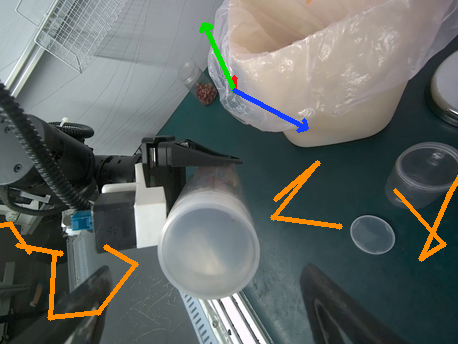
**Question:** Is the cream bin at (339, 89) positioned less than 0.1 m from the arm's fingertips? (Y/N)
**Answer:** N

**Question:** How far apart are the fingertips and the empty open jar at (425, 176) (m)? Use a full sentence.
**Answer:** The distance from the fingertips to the empty open jar at (425, 176) is 0.31 m.

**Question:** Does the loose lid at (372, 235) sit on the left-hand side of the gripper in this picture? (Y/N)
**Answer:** N

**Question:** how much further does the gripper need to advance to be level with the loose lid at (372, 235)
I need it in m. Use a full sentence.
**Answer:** Along where the gripper points, the separation between its tips and the loose lid at (372, 235) is 0.17 m.

